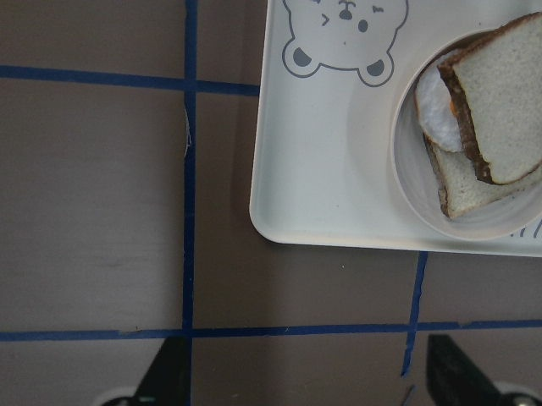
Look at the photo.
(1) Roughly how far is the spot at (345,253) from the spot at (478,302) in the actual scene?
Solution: Approximately 16.7 centimeters.
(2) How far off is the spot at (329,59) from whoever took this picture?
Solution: Somewhere near 35.3 centimeters.
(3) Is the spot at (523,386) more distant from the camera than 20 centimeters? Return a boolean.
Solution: True
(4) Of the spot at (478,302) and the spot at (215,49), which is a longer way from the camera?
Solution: My answer is the spot at (478,302).
